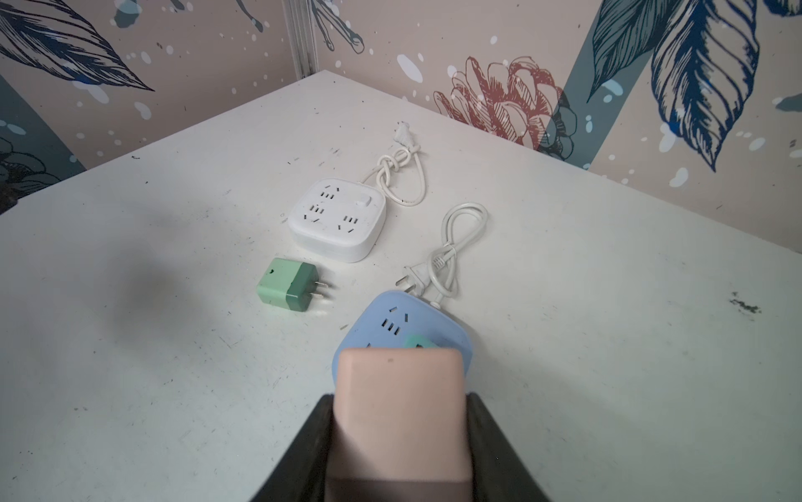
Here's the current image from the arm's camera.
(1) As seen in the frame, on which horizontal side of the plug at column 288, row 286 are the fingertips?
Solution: right
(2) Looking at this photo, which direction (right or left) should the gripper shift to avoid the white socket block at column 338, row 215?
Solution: right
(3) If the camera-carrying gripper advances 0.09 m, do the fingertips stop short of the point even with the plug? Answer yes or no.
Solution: yes
